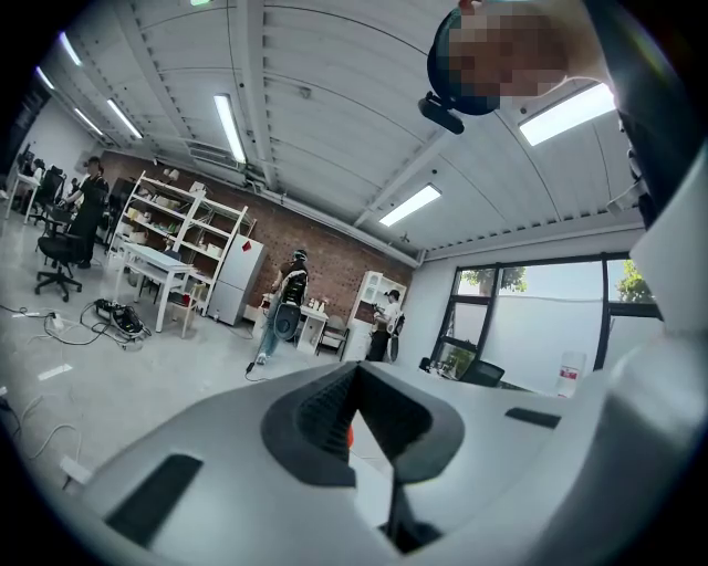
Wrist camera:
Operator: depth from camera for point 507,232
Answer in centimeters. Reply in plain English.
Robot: Roughly 195 cm.
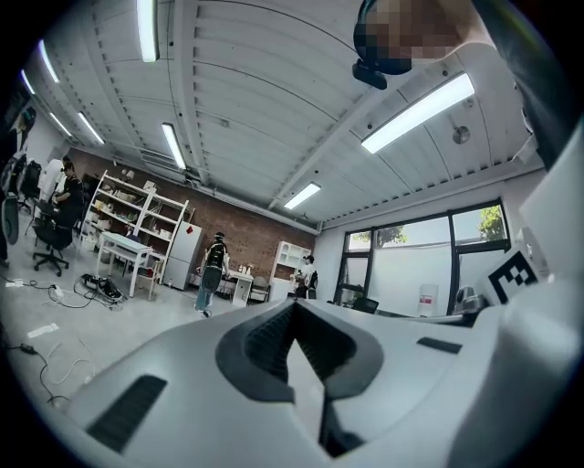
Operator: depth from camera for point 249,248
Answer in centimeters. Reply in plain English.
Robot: Roughly 369 cm.
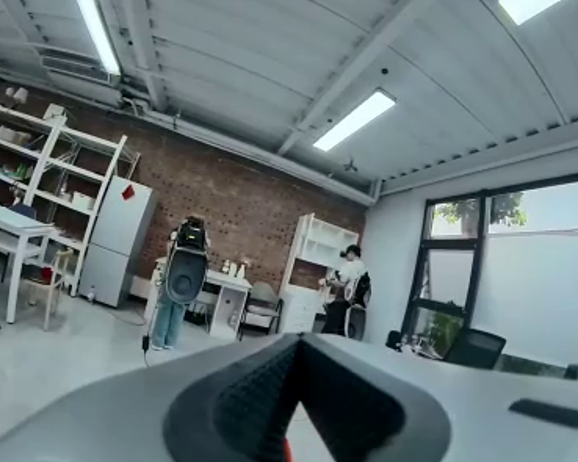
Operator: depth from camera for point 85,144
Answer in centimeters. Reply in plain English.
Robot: Roughly 252 cm.
